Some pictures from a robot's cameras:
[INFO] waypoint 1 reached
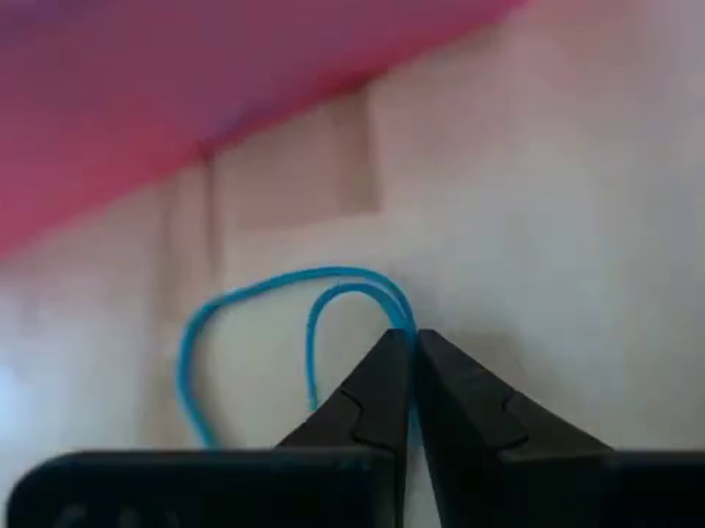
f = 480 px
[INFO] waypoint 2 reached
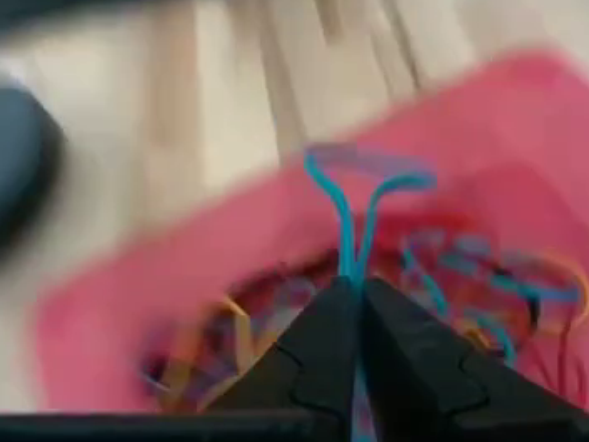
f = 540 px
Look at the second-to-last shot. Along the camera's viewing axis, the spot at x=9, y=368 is 144 millimetres out.
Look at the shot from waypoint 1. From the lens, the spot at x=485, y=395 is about 72 millimetres away.
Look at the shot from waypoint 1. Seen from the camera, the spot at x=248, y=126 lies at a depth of 131 millimetres.
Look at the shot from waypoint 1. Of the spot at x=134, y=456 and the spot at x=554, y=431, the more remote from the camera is the spot at x=554, y=431.
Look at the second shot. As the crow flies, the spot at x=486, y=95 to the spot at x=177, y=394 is 246 millimetres.
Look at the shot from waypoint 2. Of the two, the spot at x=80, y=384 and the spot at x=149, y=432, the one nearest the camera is the spot at x=149, y=432.
